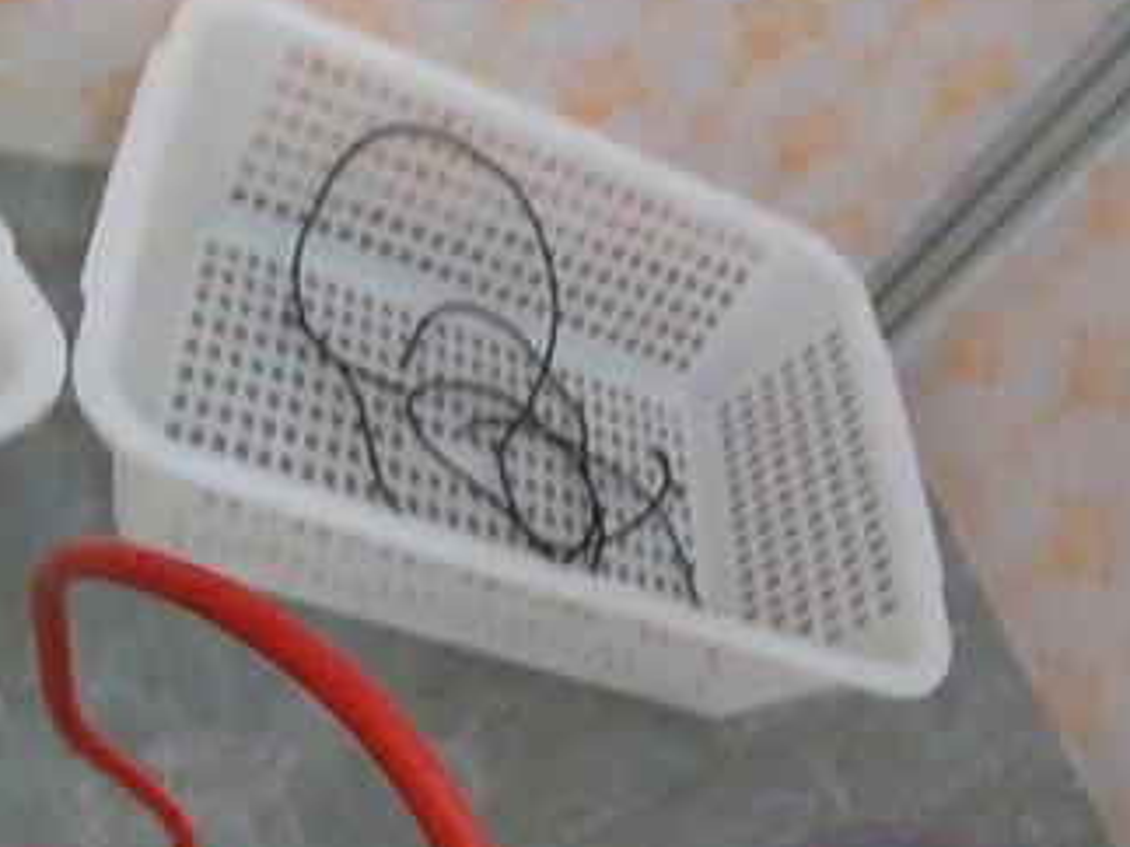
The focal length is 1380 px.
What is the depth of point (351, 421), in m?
0.600
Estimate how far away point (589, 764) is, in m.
0.558
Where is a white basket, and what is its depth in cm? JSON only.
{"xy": [718, 344], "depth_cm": 70.3}
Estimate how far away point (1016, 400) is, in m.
0.822
